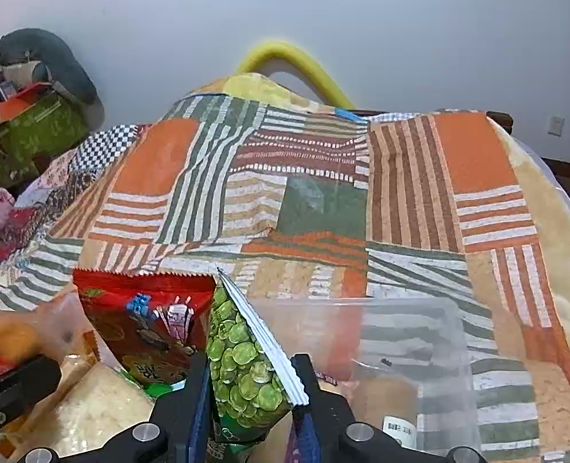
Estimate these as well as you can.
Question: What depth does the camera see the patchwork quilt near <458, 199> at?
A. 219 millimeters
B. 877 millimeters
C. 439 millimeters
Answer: C

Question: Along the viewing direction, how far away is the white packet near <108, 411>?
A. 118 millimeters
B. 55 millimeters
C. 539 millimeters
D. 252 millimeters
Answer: A

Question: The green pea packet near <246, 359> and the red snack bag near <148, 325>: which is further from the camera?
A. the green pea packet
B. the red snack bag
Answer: B

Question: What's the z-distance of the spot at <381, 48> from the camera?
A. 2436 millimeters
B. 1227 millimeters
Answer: B

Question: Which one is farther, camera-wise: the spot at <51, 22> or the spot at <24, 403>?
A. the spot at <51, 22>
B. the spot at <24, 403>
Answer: A

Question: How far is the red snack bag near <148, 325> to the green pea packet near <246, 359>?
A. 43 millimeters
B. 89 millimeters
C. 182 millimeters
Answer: B

